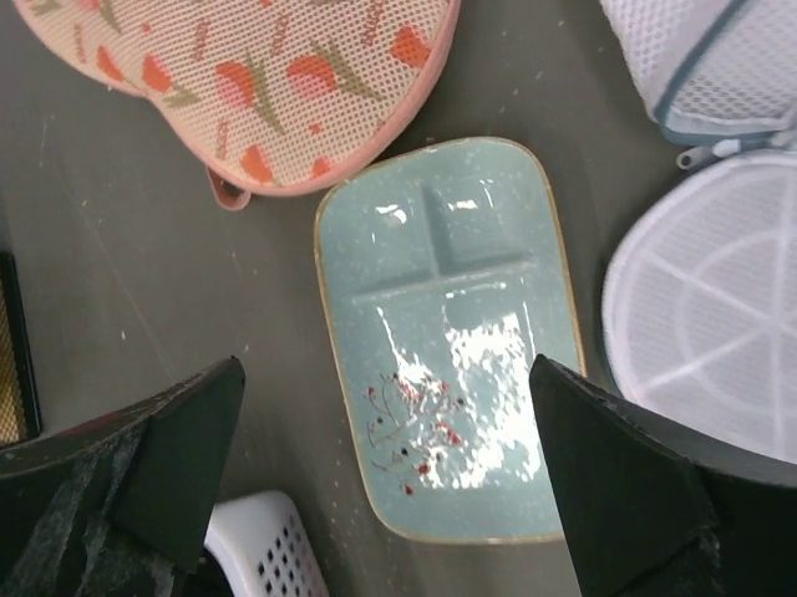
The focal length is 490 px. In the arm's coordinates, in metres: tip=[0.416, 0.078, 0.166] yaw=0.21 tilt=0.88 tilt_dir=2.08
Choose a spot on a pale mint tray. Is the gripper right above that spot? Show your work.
Pale mint tray: pixel (443, 279)
Where the gripper would land: (470, 327)
Gap right in the picture ≈ -0.016 m
Gap up in the picture ≈ 0.027 m
Picture right, in the arm's axes = (cos(yaw), sin(yaw)) = (cos(0.21), sin(0.21)) = (0.978, 0.208)
Picture up, in the arm's axes = (-sin(yaw), cos(yaw)) = (-0.208, 0.978)
Move = gap right × picture right + gap up × picture up = -0.016 × (0.978, 0.208) + 0.027 × (-0.208, 0.978) = (-0.021, 0.023) m
Target = tip + move = (0.416, 0.078) + (-0.021, 0.023) = (0.395, 0.101) m
Length of the move = √((-0.021)² + 0.023²) = 0.031 m
Lined up (within 0.02 m)? 0.031 ≥ 0.02, so no
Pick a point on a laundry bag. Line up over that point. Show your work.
Laundry bag: pixel (287, 93)
Where the gripper would land: (470, 327)
Gap right in the picture ≈ -0.089 m
Gap up in the picture ≈ 0.124 m
Picture right, in the arm's axes = (cos(yaw), sin(yaw)) = (cos(0.21), sin(0.21)) = (0.978, 0.208)
Picture up, in the arm's axes = (-sin(yaw), cos(yaw)) = (-0.208, 0.978)
Move = gap right × picture right + gap up × picture up = -0.089 × (0.978, 0.208) + 0.124 × (-0.208, 0.978) = (-0.113, 0.103) m
Target = tip + move = (0.416, 0.078) + (-0.113, 0.103) = (0.303, 0.181) m
Length of the move = √((-0.113)² + 0.103²) = 0.153 m
Lined up already (within 0.02 m)? 0.153 ≥ 0.02, so no
